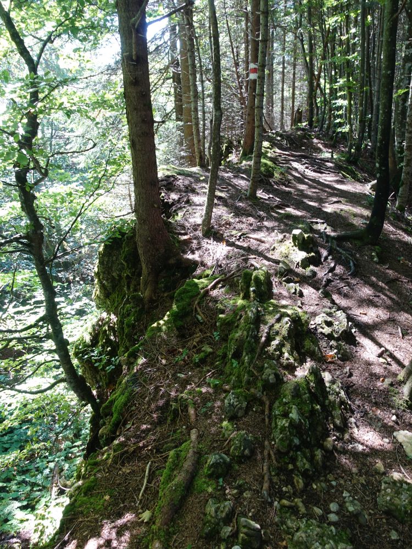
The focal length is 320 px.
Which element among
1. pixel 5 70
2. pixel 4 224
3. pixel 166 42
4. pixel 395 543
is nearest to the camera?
pixel 395 543

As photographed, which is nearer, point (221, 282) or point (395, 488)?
point (395, 488)

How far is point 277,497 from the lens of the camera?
2574mm

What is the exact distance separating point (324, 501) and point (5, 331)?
4.65 metres

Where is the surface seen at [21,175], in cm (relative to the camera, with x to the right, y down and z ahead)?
(-271, -146, 477)

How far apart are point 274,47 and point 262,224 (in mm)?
23384

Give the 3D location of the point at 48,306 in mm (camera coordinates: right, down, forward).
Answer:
(-2687, 549, 5527)

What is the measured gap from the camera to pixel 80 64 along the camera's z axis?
6836 millimetres

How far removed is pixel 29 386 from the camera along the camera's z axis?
7.97 m

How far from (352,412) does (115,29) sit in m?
8.65

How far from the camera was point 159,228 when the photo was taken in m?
5.63

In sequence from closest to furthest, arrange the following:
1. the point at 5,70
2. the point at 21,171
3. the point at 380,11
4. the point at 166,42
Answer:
the point at 5,70, the point at 21,171, the point at 166,42, the point at 380,11

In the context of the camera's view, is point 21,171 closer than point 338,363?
No

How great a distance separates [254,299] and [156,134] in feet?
40.9

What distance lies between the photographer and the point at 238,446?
9.50 ft

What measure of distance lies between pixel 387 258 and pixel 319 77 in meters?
15.3

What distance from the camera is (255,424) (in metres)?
3.12

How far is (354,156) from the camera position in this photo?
12.5m

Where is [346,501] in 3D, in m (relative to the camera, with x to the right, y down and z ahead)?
(1.12, 1.80, 2.57)

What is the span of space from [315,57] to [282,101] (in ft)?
10.4

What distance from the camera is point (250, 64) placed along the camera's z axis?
8133mm

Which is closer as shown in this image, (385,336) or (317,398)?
(317,398)

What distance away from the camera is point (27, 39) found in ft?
32.0
